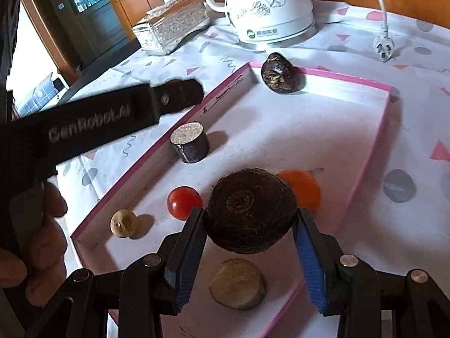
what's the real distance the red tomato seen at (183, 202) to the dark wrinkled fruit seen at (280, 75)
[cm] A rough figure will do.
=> about 17 centimetres
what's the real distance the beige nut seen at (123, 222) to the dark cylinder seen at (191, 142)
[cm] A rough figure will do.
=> about 10 centimetres
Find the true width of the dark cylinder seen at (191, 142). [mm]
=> about 33 millimetres
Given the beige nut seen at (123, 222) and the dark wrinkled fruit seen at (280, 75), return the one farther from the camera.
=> the dark wrinkled fruit
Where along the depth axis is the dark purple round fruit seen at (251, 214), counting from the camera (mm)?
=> about 104 millimetres
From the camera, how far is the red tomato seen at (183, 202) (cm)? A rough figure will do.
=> about 19 centimetres
